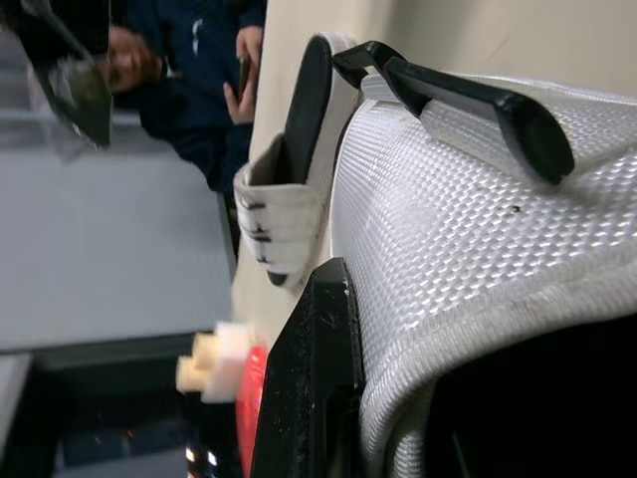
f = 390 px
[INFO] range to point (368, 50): 3.8in
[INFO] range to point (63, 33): 6.3in
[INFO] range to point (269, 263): 14.4in
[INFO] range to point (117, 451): 33.6in
